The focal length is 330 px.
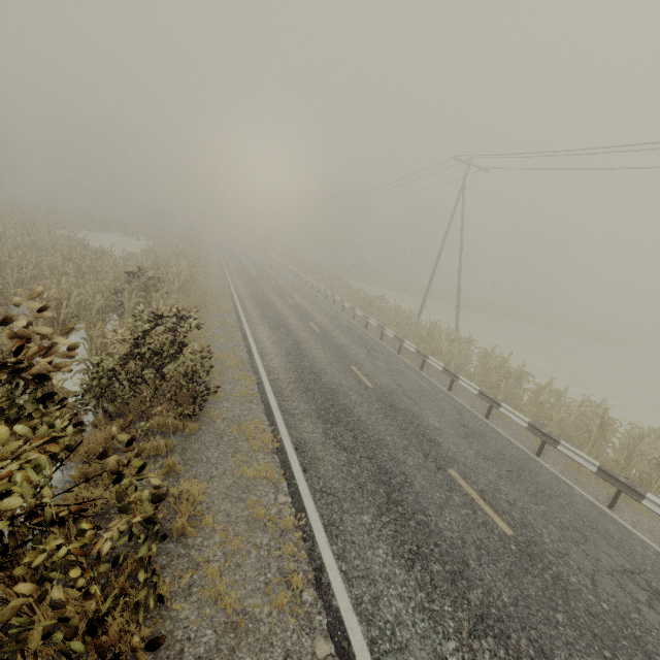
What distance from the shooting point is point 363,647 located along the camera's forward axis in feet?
13.1

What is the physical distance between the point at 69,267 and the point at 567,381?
29.7 meters

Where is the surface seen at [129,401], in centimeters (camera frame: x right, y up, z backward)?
(-435, -156, -716)

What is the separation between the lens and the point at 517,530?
632cm

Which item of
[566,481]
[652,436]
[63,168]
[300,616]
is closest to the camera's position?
[300,616]

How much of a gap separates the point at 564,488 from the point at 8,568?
34.3ft

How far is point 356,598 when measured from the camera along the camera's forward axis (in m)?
4.51

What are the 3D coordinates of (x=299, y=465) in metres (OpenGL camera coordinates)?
(-0.63, -2.81, -6.85)

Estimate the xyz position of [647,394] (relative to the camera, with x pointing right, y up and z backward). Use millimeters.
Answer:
(23873, -4852, -24844)

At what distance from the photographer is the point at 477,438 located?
9648 millimetres

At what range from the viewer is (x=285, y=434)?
7777 millimetres

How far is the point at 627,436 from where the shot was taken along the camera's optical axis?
11.4m

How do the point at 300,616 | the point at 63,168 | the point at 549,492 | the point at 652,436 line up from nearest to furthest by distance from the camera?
the point at 300,616, the point at 549,492, the point at 652,436, the point at 63,168

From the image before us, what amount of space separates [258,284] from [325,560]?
22.7 m

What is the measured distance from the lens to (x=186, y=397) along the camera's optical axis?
25.1 feet

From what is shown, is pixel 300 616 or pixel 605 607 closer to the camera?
pixel 300 616

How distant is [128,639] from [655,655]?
6878 mm

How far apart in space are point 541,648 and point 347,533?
2.87 meters

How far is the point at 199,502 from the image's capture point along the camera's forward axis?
5.61 metres

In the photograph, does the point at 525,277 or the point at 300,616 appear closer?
the point at 300,616

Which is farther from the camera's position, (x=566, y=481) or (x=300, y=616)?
(x=566, y=481)
